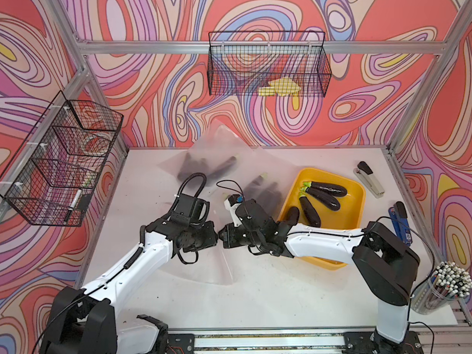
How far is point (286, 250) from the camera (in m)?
0.645
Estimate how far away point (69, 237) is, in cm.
89.3
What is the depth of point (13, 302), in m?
0.674
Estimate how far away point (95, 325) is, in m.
0.400
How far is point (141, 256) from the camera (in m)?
0.521
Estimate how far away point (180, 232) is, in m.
0.603
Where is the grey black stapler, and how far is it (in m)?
(362, 172), 1.102 m
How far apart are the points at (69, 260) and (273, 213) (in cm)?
68.3
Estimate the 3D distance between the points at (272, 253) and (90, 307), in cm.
38.5
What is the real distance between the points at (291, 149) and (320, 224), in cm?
41.0
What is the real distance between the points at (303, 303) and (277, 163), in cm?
55.7
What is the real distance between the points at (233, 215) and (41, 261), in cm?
57.9
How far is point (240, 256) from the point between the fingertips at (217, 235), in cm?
12.1
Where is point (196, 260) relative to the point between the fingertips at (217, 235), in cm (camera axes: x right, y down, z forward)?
-4.0, 3.4, -14.2
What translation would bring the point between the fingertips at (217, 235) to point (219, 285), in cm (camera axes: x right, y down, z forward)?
0.5, 15.3, -0.5
